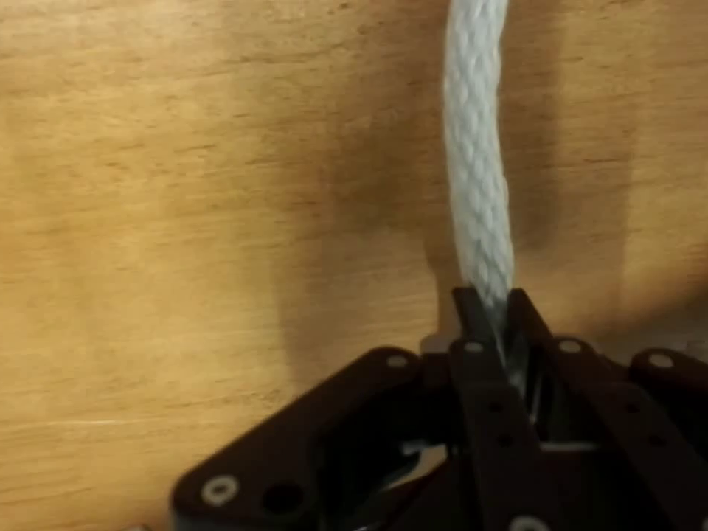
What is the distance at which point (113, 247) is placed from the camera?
0.200 m

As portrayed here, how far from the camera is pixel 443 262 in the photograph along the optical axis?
20.1 cm

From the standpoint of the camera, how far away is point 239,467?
0.089m

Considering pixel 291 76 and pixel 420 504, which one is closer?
pixel 420 504

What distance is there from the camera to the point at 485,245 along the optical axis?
15.3 centimetres

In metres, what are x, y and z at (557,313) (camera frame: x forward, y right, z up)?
(0.209, 0.081, -0.019)

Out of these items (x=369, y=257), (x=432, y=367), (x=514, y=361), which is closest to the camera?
(x=432, y=367)

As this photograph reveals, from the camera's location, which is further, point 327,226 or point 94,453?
point 94,453

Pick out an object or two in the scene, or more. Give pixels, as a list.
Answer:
- rope [476, 133]

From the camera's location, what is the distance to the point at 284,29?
171mm

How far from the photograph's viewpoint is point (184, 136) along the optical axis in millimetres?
184

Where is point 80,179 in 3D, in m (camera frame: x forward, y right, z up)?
(0.190, -0.092, 0.029)

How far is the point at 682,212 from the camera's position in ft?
0.630

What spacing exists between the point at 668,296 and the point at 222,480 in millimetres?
189

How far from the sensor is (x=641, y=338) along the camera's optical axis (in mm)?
213

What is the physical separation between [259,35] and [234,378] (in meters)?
0.129

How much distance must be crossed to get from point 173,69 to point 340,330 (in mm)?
108

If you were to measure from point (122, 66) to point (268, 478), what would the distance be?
144 millimetres
